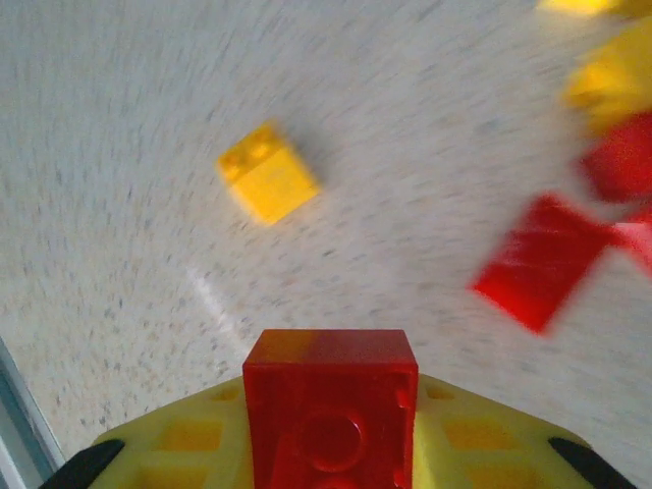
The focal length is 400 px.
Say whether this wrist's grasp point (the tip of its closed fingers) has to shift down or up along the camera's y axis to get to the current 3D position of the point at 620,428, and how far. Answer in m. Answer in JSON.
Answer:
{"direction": "down", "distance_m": 0.037}

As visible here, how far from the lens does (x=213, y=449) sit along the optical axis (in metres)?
0.06

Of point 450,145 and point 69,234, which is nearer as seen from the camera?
point 450,145

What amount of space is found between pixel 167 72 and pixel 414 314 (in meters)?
0.19

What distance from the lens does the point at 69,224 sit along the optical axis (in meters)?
0.23

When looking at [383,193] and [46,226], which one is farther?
[46,226]

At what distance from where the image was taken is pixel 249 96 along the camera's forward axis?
0.21 meters

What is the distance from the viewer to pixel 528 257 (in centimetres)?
14.9

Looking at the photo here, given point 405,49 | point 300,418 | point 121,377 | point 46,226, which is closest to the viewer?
point 300,418

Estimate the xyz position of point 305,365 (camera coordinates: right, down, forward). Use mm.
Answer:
(-4, 19, 66)

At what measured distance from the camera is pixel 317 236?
0.636ft

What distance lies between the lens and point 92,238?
8.87 inches

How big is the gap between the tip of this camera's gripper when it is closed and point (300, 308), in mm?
101

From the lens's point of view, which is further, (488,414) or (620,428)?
(620,428)

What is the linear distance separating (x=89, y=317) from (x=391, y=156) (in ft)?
0.61

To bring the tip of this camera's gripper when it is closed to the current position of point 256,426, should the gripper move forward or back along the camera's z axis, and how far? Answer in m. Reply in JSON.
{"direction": "back", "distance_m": 0.023}

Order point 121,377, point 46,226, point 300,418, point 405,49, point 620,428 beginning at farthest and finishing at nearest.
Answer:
point 46,226 > point 121,377 > point 405,49 > point 620,428 > point 300,418

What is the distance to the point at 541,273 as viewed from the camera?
0.483 ft

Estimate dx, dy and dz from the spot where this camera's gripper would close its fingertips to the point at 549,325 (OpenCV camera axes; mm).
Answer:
(80, -6, 52)

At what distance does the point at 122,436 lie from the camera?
0.07m

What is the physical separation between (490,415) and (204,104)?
0.20m

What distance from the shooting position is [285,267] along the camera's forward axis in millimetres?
196

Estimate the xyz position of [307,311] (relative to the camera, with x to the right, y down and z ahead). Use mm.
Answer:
(-10, 30, 192)

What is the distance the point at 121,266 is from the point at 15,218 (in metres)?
0.08

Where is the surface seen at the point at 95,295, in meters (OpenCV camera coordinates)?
(-0.130, 0.027, 0.222)

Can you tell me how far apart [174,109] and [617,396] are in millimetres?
250
